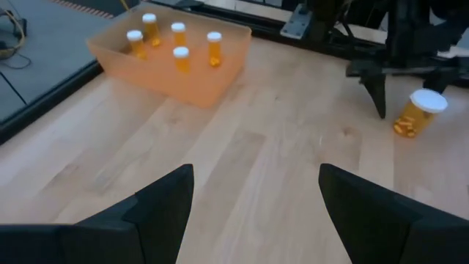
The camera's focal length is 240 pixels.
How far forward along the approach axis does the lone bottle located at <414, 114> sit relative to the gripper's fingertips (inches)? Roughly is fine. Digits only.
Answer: 10
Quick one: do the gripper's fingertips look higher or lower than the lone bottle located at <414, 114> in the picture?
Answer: lower
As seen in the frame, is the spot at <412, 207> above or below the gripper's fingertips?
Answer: below
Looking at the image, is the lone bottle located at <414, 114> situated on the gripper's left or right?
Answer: right
